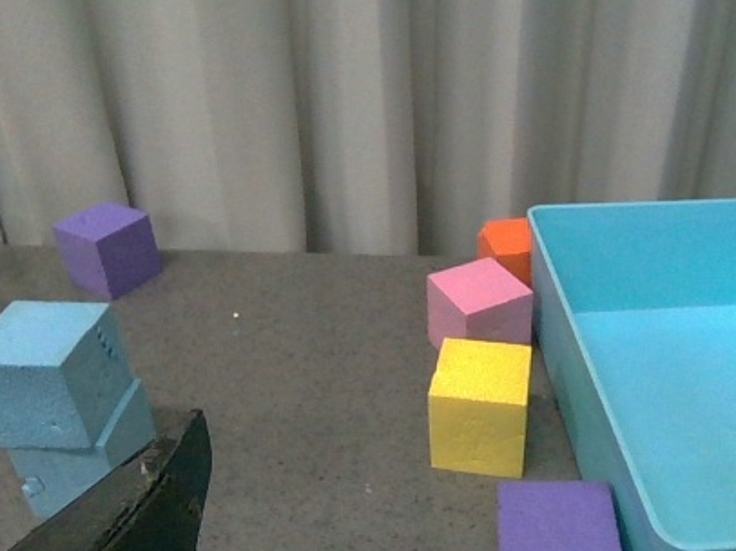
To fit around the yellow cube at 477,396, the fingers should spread 2.3 inches.
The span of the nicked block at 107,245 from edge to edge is 3.2 inches.
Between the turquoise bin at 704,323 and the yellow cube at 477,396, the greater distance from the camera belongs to the turquoise bin.
